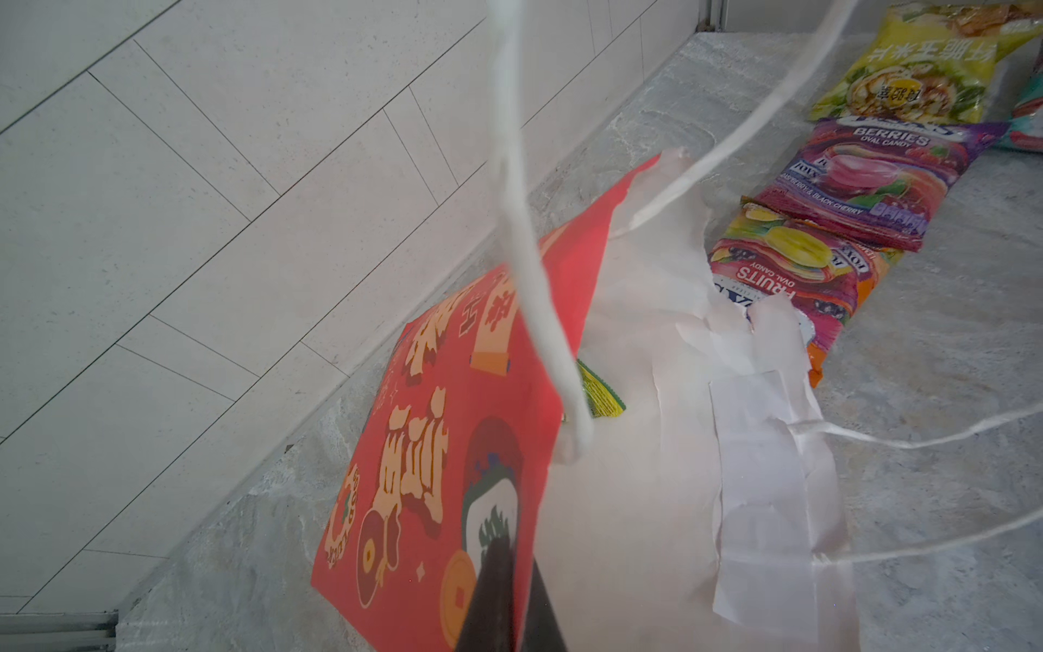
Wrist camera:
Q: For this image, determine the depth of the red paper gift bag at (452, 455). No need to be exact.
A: ~5 in
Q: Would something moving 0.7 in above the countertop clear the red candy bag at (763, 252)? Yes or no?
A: no
